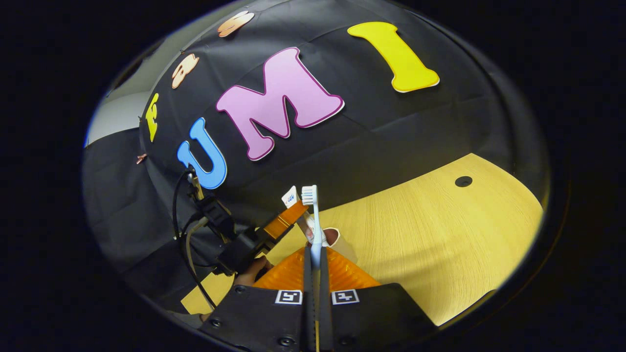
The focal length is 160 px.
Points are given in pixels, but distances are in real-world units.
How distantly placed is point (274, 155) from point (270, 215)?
0.340 meters

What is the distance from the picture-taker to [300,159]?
1.560ft

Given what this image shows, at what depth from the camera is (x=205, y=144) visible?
49.6 centimetres

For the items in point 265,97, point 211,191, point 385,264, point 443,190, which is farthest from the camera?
point 211,191

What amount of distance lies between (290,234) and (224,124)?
505mm

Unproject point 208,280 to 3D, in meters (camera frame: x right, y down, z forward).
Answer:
(-0.413, 0.448, 0.378)

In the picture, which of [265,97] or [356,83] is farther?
[265,97]

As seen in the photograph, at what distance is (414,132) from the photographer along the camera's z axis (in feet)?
1.159

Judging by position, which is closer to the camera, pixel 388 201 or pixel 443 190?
pixel 443 190

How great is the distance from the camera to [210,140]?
0.484 m

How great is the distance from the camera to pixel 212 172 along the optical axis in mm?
562

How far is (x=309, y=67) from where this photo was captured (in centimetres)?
32.4

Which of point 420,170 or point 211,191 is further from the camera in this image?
point 211,191

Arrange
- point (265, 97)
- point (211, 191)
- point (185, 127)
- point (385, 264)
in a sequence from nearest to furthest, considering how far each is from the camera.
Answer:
point (385, 264), point (265, 97), point (185, 127), point (211, 191)

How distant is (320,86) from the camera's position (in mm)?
347

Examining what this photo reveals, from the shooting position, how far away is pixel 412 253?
0.214 meters

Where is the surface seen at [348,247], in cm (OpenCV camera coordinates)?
(6.8, 14.6, 27.1)

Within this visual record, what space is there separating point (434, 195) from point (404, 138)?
7.60 inches

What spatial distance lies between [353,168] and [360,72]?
0.318 metres

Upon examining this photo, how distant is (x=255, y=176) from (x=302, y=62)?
1.504ft

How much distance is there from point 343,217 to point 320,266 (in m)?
0.393

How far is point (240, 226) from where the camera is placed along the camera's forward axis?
772mm

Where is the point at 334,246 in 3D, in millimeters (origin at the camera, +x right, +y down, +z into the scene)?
(33, 120, 229)
